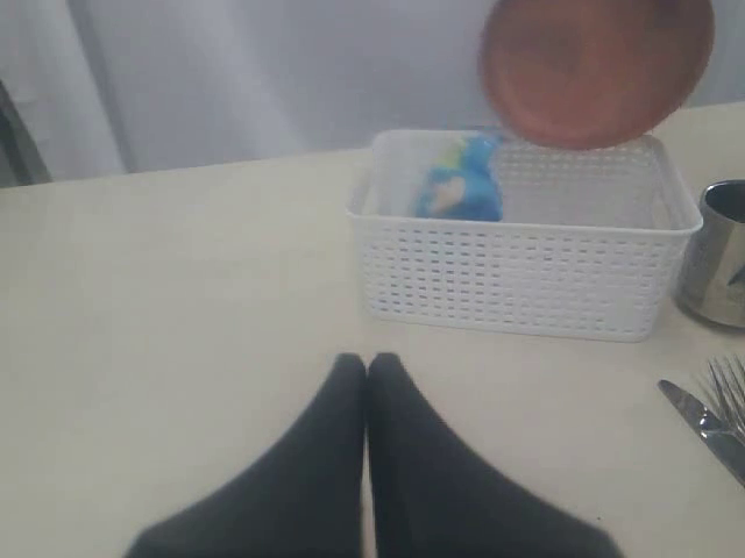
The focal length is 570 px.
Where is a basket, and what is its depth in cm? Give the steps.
Location: (580, 260)
Endpoints: (353, 230), (687, 241)
Apparent span = √((687 - 353)² + (241 - 230)²) = 334 px
True span ≈ 19.2 cm
Distance = focal length · true span / apparent span = 570 · 19.2 / 334 = 32.8 cm
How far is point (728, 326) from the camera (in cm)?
38.5
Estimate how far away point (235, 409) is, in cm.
35.3
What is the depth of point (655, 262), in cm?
33.1
